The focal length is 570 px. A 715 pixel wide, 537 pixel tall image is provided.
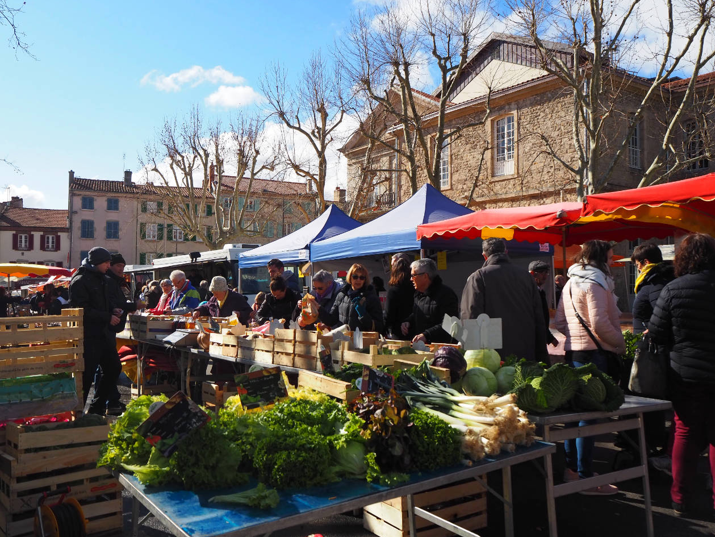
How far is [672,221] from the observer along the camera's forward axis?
5.95m

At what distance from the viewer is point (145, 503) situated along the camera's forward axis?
201cm

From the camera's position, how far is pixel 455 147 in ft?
73.8

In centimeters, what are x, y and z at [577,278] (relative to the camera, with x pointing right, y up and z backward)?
(173, -8, -451)

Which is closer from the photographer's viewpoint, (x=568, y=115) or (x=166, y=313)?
(x=166, y=313)

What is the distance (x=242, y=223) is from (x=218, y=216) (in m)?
23.1

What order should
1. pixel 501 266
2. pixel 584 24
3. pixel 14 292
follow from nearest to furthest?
pixel 501 266 < pixel 584 24 < pixel 14 292

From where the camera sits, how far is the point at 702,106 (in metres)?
17.0

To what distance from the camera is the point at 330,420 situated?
2.46 meters

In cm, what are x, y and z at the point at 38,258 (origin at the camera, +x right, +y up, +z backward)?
(-2905, 94, -5204)

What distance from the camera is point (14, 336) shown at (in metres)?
4.01

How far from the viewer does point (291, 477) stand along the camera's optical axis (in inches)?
81.8

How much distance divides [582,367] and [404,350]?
1.04 meters

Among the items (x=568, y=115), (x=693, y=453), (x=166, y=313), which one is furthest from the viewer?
(x=568, y=115)

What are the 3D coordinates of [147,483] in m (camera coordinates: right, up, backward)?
(-0.78, -0.80, -2.12)

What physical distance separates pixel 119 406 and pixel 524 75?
62.8 ft

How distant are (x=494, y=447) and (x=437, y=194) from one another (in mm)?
7413

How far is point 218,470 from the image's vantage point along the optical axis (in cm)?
208

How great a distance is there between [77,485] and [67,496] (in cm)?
8

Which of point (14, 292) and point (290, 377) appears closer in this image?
point (290, 377)

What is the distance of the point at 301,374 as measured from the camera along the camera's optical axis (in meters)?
3.44

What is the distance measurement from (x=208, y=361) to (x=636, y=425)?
507 cm

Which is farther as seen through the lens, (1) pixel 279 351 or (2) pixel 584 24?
(2) pixel 584 24
